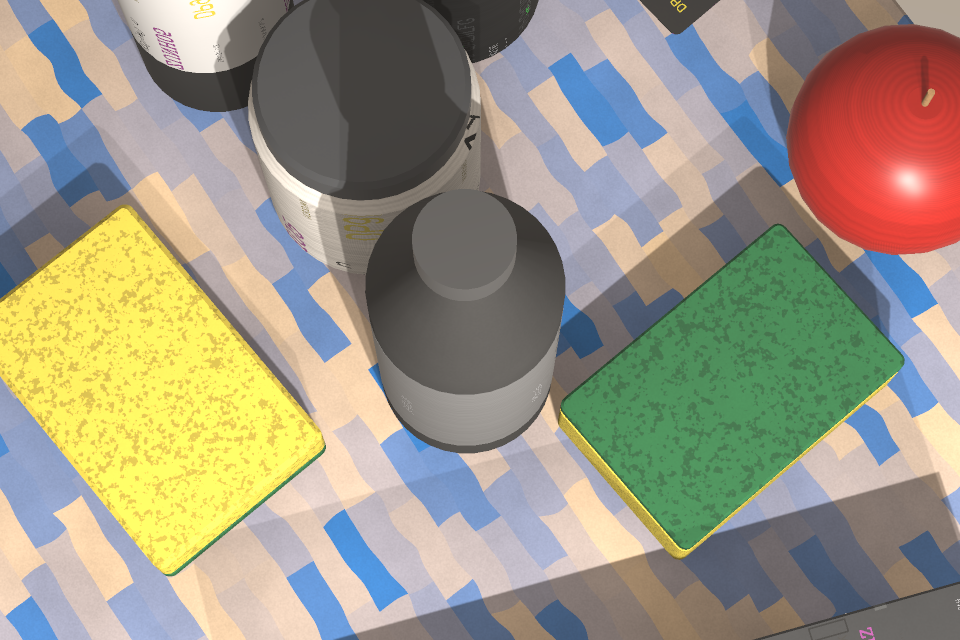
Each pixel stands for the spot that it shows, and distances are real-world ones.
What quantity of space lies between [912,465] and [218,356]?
250 millimetres

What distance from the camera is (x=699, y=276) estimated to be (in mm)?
759

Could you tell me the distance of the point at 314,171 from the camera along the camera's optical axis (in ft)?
2.185

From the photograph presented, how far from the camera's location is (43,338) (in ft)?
2.388

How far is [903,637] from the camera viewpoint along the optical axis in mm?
665

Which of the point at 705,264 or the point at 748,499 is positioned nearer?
the point at 748,499

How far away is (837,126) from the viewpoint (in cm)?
70.5

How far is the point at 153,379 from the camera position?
724 millimetres

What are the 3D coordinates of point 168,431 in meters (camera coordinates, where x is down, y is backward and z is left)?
(0.039, -0.720, 0.108)

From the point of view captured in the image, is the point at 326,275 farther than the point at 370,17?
Yes

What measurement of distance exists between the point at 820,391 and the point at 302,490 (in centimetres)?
18.6

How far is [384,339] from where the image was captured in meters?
0.634

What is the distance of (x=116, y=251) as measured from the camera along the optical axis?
73.6 cm

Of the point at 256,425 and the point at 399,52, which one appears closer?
the point at 399,52

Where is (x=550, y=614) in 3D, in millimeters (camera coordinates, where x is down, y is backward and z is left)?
(103, -728, -25)

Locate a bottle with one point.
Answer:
(465, 318)

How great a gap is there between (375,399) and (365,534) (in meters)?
0.049

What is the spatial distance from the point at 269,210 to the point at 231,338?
6.1 centimetres
